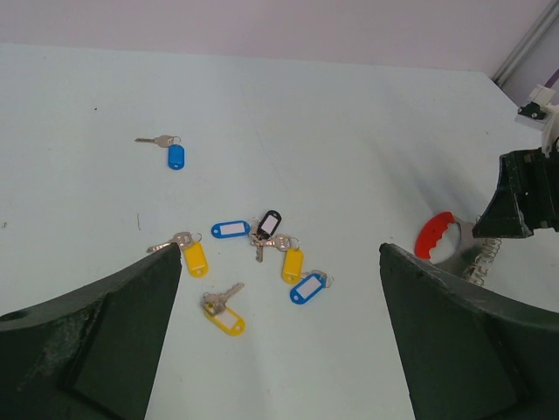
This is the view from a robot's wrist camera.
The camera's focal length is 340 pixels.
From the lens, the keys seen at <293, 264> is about 16.4 inches away.
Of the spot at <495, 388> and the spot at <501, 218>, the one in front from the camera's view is the spot at <495, 388>.
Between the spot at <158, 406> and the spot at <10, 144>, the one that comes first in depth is the spot at <158, 406>.
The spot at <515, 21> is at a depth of 30.3 inches.
